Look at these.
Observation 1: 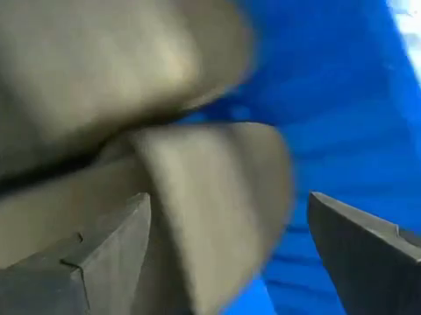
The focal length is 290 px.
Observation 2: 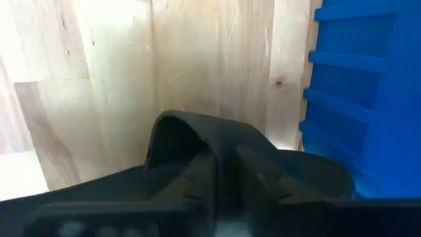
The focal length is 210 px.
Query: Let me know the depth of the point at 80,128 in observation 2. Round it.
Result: 0.15 metres.
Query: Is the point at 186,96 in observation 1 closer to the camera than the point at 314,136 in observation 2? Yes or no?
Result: Yes.
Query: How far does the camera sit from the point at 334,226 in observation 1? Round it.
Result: 0.09 metres.
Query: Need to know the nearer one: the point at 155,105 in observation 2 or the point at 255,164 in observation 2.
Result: The point at 255,164 in observation 2.
